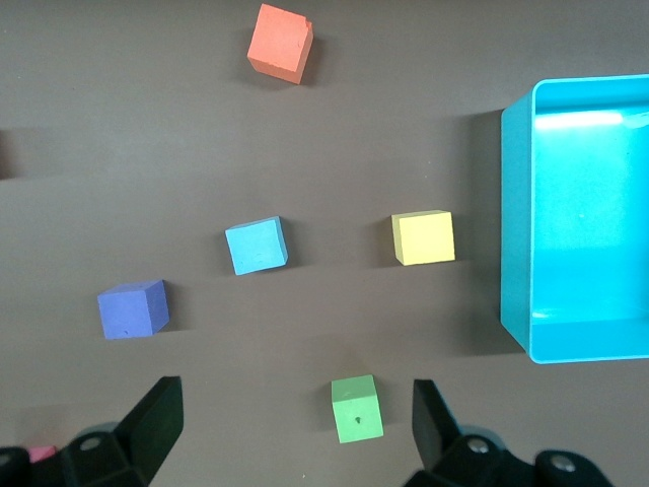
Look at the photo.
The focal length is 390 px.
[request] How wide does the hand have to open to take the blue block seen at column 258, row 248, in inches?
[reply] 2.6
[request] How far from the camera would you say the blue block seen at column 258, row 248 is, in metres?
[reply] 0.482
